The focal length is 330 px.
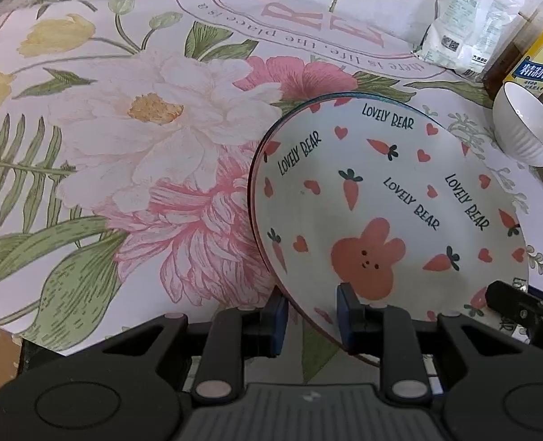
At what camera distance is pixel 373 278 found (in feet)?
0.633

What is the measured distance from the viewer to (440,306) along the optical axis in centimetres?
18.1

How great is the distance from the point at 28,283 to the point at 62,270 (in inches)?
1.14

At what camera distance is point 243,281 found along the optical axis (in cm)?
20.7

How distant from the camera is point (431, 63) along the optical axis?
37.8 centimetres

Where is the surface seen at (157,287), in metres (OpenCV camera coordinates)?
(-0.071, 0.041, 0.195)

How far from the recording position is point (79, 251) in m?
0.192

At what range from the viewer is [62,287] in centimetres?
18.0

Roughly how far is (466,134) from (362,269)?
245 mm

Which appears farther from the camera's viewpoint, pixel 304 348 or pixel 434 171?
pixel 434 171

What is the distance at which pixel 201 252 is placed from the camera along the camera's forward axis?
211 mm

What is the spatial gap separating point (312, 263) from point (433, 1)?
40.0cm

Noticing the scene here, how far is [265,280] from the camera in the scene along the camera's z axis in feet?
0.690

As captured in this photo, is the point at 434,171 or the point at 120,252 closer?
the point at 120,252

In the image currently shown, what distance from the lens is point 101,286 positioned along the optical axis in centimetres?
18.7

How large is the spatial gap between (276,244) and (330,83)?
20.9 cm

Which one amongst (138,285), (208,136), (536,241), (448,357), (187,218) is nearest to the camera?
(448,357)

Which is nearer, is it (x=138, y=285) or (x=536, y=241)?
(x=138, y=285)

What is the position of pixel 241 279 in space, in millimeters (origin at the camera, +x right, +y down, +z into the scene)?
(-19, 37, 208)

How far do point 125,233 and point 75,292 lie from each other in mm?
52

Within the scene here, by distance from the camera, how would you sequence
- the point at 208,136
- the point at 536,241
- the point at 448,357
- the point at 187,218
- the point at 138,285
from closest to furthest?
the point at 448,357 < the point at 138,285 < the point at 187,218 < the point at 208,136 < the point at 536,241

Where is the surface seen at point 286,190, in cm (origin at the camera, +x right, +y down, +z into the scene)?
(0.9, -1.8, 19.8)

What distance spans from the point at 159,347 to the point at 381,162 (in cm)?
20.3
